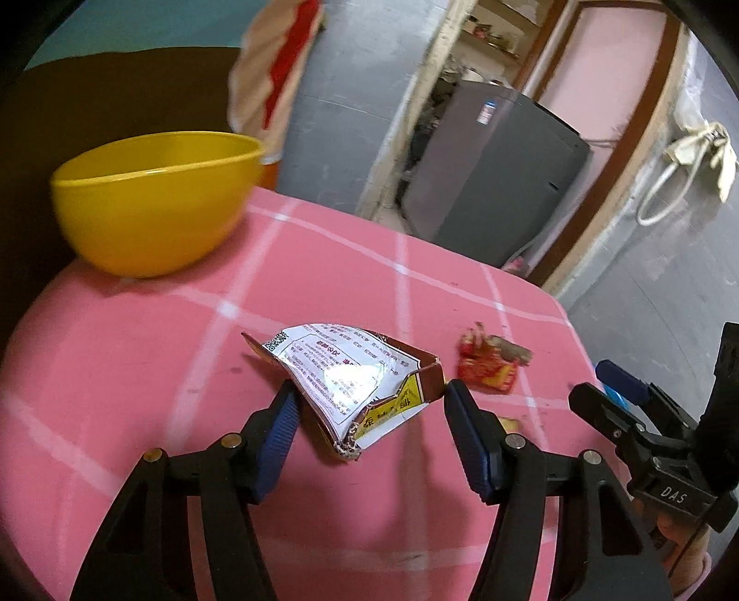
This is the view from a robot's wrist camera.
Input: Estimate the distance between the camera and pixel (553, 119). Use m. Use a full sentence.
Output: The picture puts pixel (553, 119) at a depth of 0.749 meters.
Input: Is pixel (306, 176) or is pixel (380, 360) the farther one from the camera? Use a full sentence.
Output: Between pixel (306, 176) and pixel (380, 360), the object deeper in the scene is pixel (306, 176).
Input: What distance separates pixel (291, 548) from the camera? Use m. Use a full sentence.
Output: Measured from the camera, pixel (291, 548) is 0.072 meters away.
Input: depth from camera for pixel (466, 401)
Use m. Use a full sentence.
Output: From the viewpoint of this photo, pixel (466, 401) is 0.093 meters away.
